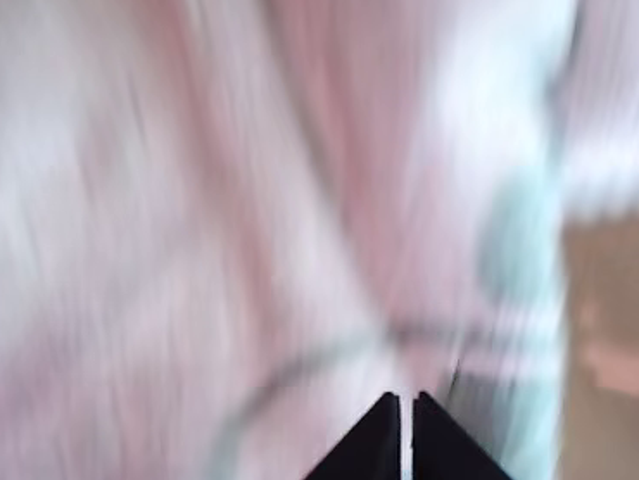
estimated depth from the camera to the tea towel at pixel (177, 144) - 17cm.
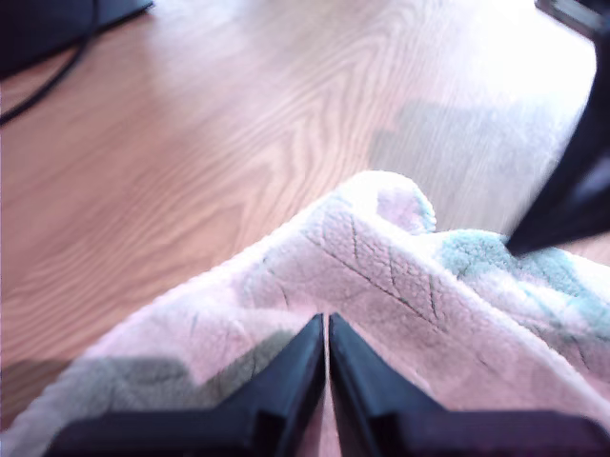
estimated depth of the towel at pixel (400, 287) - 17cm.
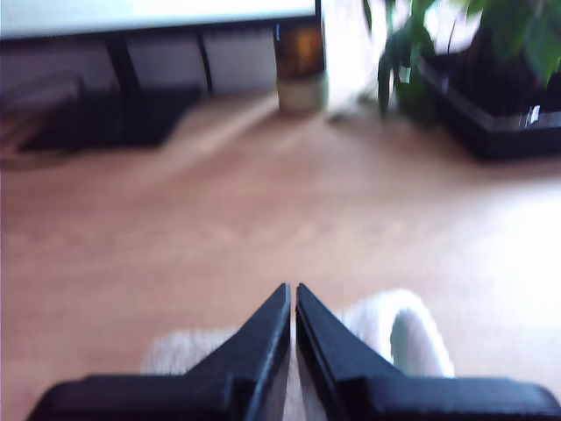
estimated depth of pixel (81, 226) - 33cm.
